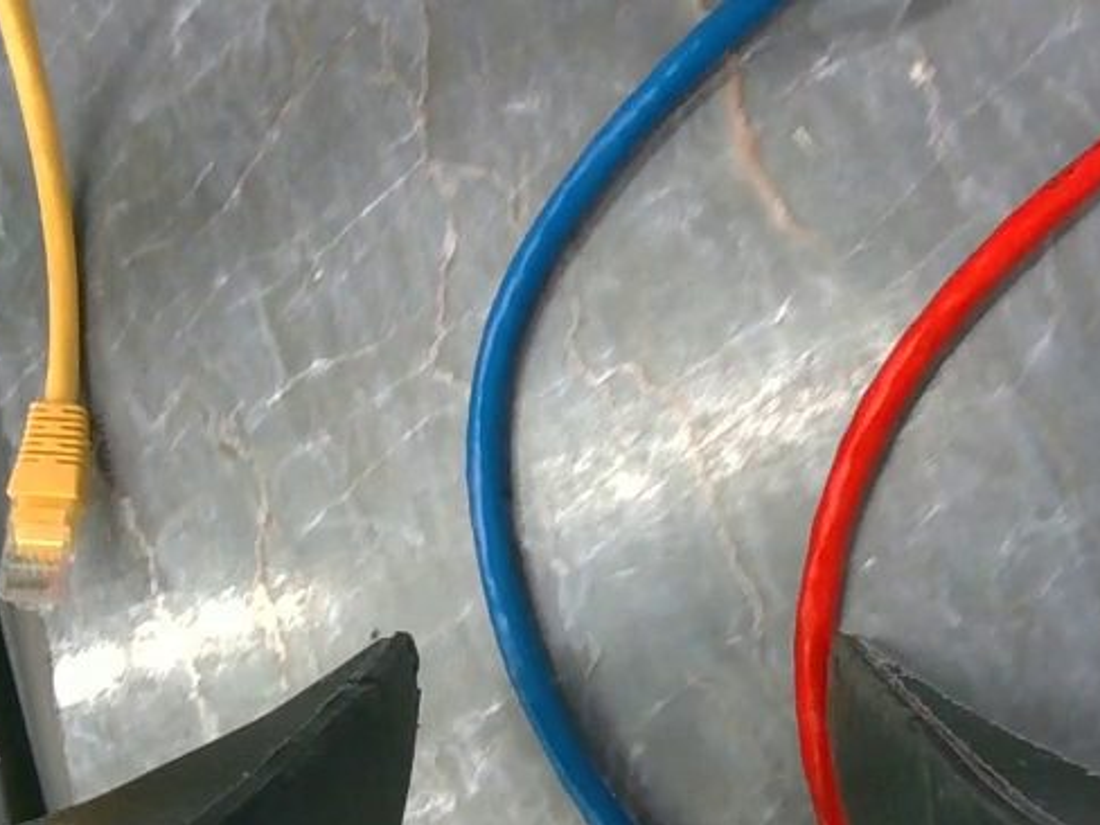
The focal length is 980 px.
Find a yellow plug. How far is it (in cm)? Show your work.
Location: (52, 460)
Opposite edges: (30, 607), (59, 402)
Size in pixels = √((59 − 30)² + (607 − 402)²) = 207 px
Physical size ≈ 4.4 cm
Depth = focal length × physical size ÷ size in pixels = 980 × 4.4 ÷ 207 = 20.8 cm
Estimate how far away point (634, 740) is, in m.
0.166
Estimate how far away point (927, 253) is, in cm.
15.0
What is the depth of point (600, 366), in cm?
17.0
